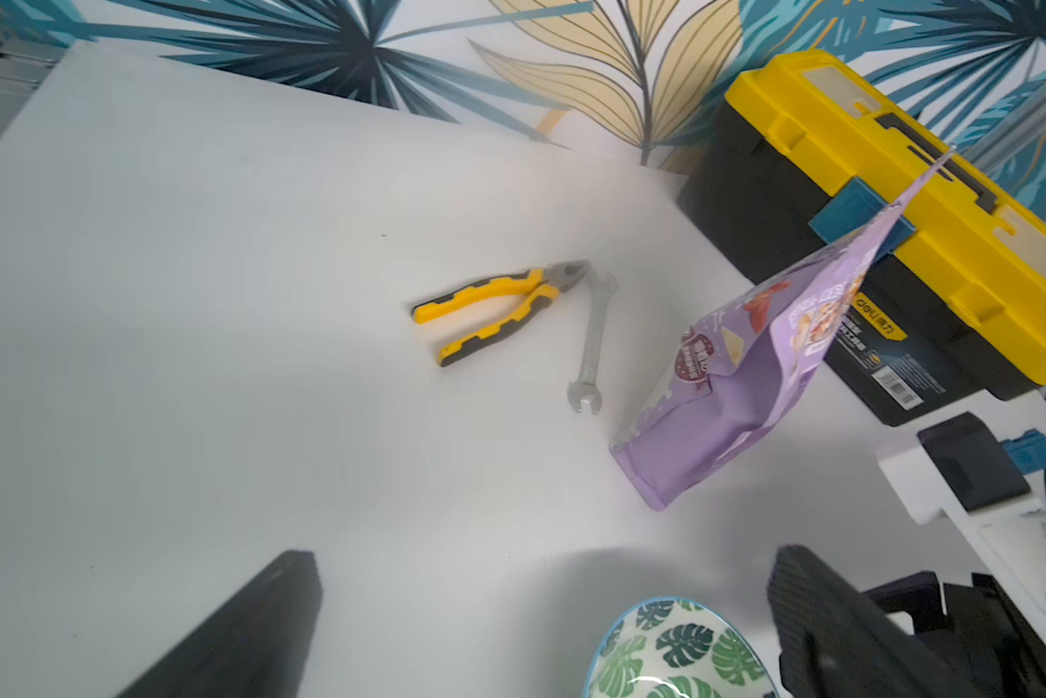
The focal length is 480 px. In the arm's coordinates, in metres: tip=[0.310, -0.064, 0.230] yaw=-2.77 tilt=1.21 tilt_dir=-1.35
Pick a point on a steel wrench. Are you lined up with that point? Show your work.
Steel wrench: at (592, 343)
Spot straight below the gripper: (393, 667)
Offset right in the image ≈ 0.126 m
Offset up in the image ≈ 0.216 m
Image right, in the arm's axes = (cos(yaw), sin(yaw)) = (cos(-2.77), sin(-2.77)) = (-0.932, -0.363)
Image up, in the arm's axes = (-sin(yaw), cos(yaw)) = (0.363, -0.932)
Move = offset right * image right + offset up * image up = 0.126 * (-0.932, -0.363) + 0.216 * (0.363, -0.932) = (-0.039, -0.247) m
Target = tip + move = (0.310, -0.064) + (-0.039, -0.247) = (0.271, -0.311) m
Length of the move = sqrt((-0.039)^2 + (-0.247)^2) = 0.250 m
Lined up (within 0.02 m)? 0.250 >= 0.02, so no
